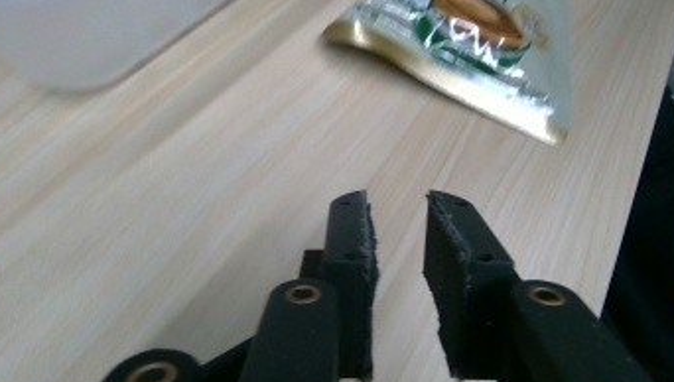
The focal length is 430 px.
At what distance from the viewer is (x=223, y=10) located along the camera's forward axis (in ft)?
0.631

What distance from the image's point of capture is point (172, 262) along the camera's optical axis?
14.2cm

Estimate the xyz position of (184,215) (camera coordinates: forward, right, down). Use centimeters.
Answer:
(14.9, -5.2, 0.9)

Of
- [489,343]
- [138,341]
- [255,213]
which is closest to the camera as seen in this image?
[489,343]

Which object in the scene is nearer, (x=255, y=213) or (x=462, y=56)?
(x=255, y=213)

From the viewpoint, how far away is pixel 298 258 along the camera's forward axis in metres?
0.150

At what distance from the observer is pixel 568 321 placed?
0.061 metres

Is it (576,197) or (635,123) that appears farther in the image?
(635,123)

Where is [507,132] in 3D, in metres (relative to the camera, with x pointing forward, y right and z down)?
(0.193, 0.079, -0.027)

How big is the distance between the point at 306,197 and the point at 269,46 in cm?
7.4

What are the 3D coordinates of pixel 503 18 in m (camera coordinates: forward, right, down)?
(0.207, 0.082, -0.085)

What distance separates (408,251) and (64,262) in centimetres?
11.4

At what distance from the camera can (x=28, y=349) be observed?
0.124 metres

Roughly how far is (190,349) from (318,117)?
99 millimetres

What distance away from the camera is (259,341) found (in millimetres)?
62

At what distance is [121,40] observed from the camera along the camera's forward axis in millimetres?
150

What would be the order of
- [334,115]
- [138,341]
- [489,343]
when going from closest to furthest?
[489,343]
[138,341]
[334,115]

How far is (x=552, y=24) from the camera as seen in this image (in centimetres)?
22.7

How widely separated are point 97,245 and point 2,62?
8.1 centimetres

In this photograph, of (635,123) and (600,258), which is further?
(635,123)

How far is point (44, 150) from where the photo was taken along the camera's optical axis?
0.150 m

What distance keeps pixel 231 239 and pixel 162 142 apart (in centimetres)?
4.5

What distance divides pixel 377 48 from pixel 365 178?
0.194 ft
